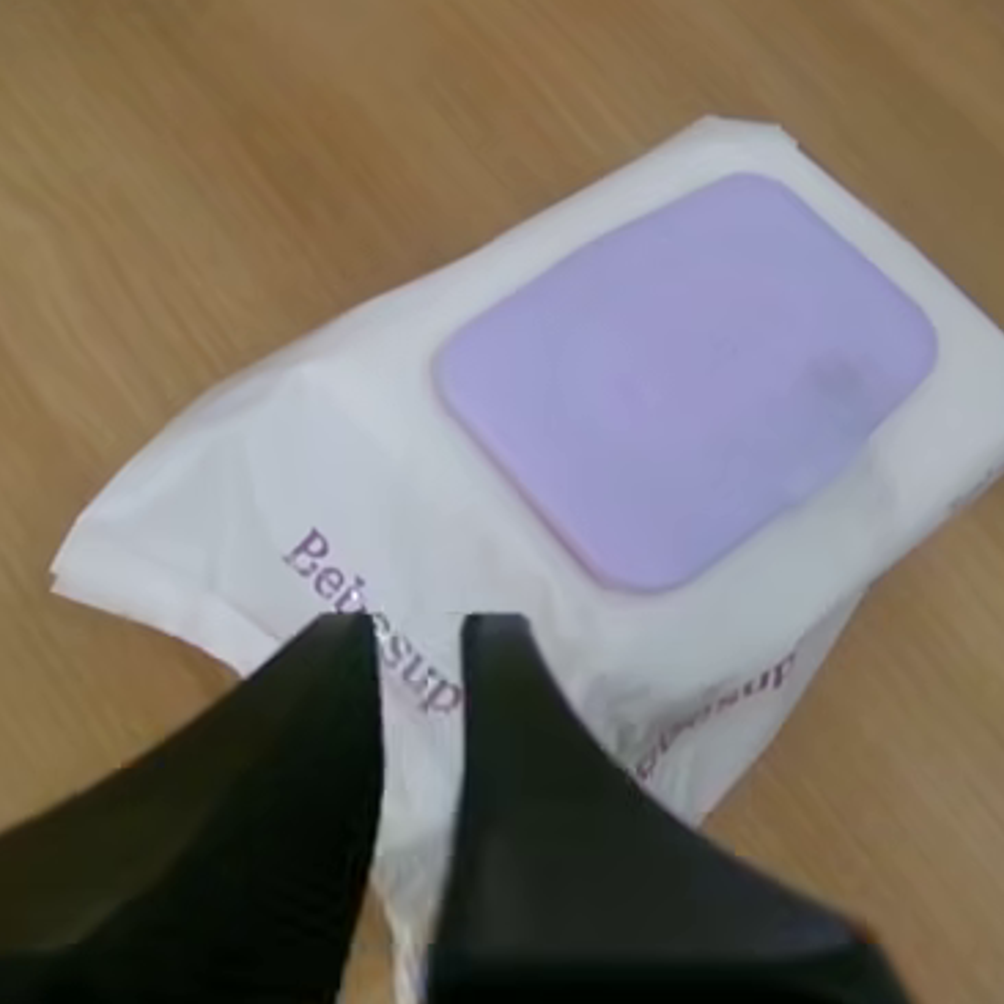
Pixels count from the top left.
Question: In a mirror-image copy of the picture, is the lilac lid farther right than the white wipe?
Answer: no

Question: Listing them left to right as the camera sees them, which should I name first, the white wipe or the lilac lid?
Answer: the white wipe

